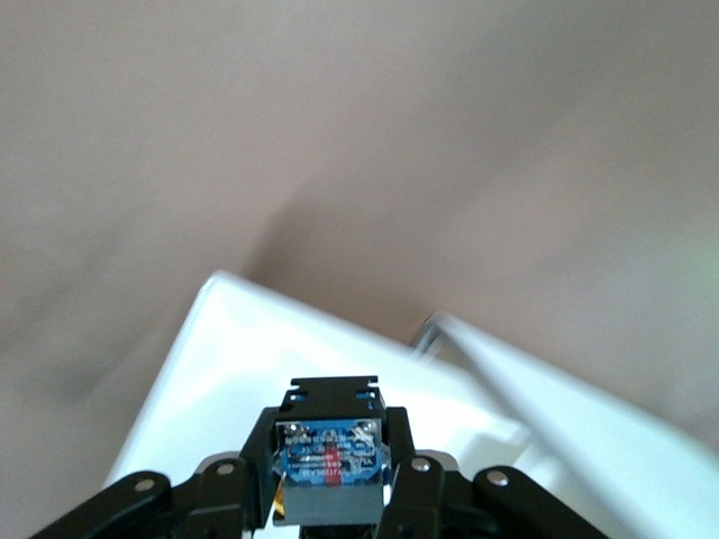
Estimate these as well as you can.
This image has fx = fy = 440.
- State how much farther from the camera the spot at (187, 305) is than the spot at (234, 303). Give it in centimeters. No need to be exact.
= 9
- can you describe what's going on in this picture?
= a black gripper mechanism with a small blue circuit board and some red wires showing sits at the bottom of the view. behind it are two bright white panel-like shapes with rounded corners, set at an angle. the rest is a plain, blurry beige-grey surface with soft shadows.
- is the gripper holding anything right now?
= it doesn't look like it's gripping anything, though there are white panels just behind it.
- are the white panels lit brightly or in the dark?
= brightly lit, almost washed out
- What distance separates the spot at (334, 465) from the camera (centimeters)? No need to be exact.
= 14
